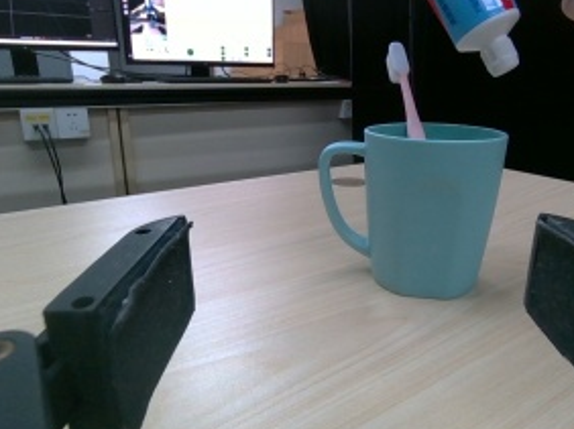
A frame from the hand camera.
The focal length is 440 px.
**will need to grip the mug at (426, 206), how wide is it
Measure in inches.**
4

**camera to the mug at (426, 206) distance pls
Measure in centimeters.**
25

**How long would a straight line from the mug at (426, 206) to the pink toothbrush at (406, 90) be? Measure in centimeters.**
11

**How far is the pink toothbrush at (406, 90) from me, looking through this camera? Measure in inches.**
13

